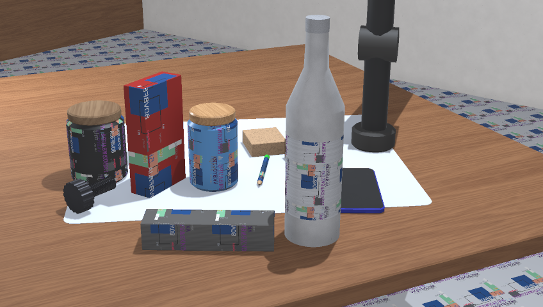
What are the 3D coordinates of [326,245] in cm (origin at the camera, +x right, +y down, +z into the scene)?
(7.3, 12.3, 100.2)

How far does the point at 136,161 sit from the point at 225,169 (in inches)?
5.27

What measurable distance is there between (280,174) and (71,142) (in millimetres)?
334

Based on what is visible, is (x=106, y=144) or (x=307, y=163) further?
(x=106, y=144)

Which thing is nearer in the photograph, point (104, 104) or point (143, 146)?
point (143, 146)

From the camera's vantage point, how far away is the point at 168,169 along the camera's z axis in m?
1.161

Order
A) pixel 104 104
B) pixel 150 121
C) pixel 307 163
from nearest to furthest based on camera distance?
pixel 307 163, pixel 150 121, pixel 104 104

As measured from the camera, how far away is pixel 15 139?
137.0cm

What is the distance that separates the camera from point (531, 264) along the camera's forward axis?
220.8cm

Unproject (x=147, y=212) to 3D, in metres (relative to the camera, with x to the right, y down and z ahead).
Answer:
(-0.167, 0.079, 1.005)

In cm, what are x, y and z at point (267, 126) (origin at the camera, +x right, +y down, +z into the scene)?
(-0.8, -5.2, 143.8)

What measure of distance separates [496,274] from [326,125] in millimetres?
1402

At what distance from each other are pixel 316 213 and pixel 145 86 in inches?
12.41

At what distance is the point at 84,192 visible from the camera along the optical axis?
1.068m

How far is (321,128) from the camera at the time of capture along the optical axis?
93.6cm

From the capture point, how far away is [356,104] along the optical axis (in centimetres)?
156.6

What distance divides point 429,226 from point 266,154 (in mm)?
348

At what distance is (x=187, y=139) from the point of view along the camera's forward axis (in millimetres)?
1369

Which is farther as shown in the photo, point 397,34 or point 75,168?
point 397,34

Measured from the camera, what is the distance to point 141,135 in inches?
43.38

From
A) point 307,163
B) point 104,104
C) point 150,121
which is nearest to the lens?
point 307,163

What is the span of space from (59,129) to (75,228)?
0.421 m

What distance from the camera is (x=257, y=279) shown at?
921 millimetres
